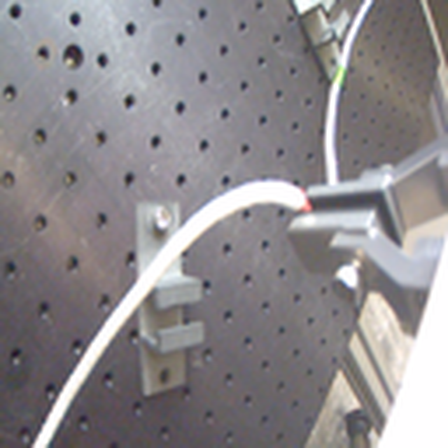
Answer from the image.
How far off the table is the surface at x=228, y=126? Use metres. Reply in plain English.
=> It's 0.000 m up.
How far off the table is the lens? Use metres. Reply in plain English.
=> It's 0.201 m up.
